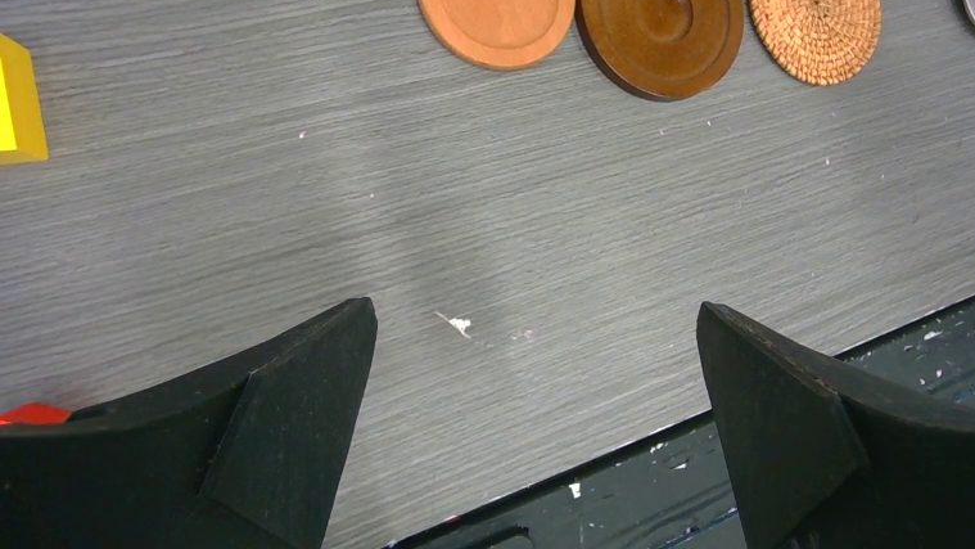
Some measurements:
- Is the gripper to the left of the yellow block near x=25, y=147 in the image? Format: JSON
- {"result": false}
- lateral offset of the wicker coaster near x=815, y=3 from the gripper fingers (inches)? Format: JSON Positive means left.
- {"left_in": -7.4}
- How far does the hand have to reach forward to get level with the wicker coaster near x=815, y=3 (inches)? Format: JSON
- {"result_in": 11.0}
- How much more forward travel do the fingers need to be level with the yellow block near x=25, y=147 (inches)? Format: JSON
- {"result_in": 3.9}
